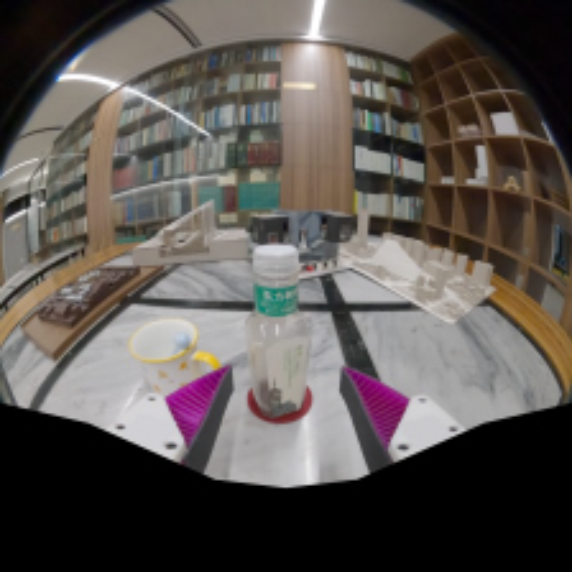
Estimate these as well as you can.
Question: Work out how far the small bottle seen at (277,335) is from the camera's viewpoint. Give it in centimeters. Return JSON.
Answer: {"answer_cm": 19}

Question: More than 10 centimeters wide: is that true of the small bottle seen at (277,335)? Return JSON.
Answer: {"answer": false}

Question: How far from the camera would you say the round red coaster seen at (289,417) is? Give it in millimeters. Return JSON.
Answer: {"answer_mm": 251}

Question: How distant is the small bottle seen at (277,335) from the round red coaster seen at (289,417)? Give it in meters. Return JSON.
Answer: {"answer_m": 0.14}

